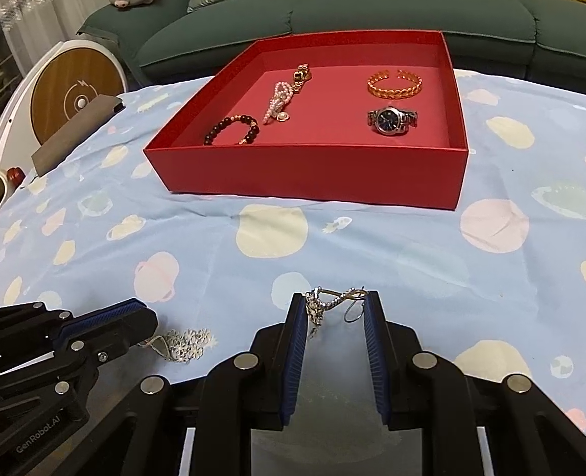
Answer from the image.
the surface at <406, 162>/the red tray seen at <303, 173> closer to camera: the surface at <406, 162>
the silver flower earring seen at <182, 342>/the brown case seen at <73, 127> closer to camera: the silver flower earring
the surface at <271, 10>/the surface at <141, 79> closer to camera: the surface at <271, 10>
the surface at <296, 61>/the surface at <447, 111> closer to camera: the surface at <447, 111>
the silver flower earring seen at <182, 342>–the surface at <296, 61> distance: 35.2 centimetres
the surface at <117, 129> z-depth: 40.9 centimetres
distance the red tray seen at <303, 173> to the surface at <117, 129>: 37.0 centimetres
